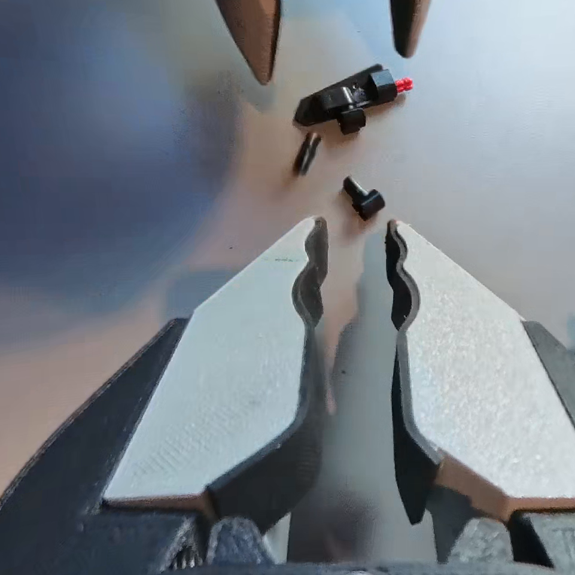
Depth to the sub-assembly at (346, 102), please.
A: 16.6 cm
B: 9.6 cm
A
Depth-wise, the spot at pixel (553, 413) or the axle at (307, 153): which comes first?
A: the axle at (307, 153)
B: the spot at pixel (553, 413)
B
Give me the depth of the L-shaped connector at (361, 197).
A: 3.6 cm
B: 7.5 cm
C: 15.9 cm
C
